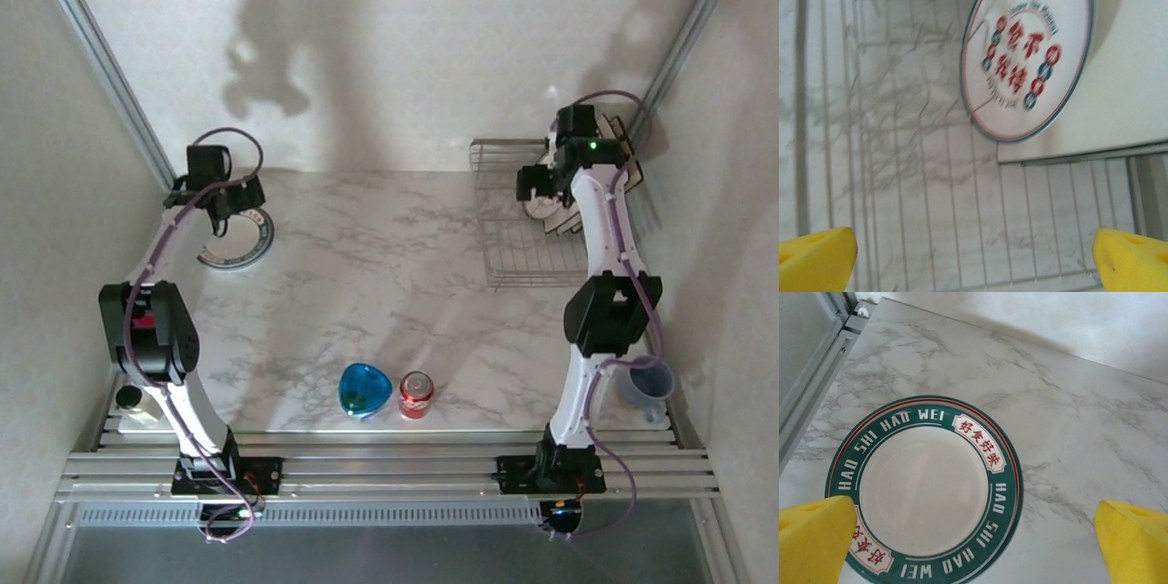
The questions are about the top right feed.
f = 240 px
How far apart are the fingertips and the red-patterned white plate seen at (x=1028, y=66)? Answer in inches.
7.2 inches.
